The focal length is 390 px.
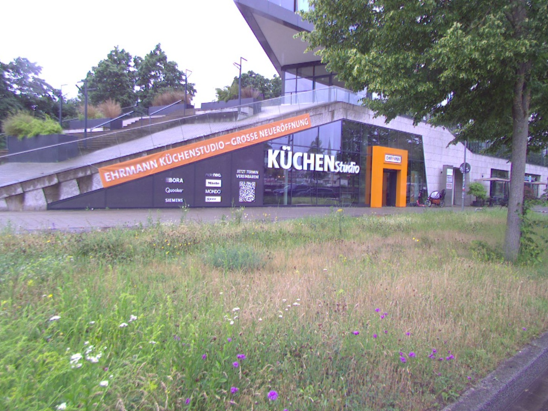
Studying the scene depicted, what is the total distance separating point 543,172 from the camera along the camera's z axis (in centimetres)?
5294

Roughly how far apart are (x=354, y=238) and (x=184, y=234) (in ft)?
12.8

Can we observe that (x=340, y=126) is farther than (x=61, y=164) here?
Yes

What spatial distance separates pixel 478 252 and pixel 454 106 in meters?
2.84

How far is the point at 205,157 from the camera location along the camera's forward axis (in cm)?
1859

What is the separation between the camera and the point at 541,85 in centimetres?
720

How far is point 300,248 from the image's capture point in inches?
270

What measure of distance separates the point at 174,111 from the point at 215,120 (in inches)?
273

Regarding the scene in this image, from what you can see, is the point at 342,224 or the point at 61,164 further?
the point at 61,164

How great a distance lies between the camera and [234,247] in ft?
21.0

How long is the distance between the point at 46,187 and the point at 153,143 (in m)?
4.77

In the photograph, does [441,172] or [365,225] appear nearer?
[365,225]

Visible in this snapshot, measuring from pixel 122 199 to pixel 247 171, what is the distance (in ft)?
21.2

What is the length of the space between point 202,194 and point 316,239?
37.5ft

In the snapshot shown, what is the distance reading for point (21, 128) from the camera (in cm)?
1807

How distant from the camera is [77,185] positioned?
15231 mm

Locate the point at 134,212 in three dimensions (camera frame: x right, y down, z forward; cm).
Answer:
(-538, 25, 1512)

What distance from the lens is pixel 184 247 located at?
7.26 m

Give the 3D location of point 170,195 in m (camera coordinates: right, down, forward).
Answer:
(-4.65, -0.44, 17.66)

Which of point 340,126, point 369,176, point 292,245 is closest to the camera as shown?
point 292,245

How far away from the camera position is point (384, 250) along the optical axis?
798cm

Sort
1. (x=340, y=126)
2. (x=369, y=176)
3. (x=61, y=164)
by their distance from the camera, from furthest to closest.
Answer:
(x=340, y=126)
(x=369, y=176)
(x=61, y=164)

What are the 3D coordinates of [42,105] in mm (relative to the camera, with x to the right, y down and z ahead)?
(-26148, -10904, 43759)
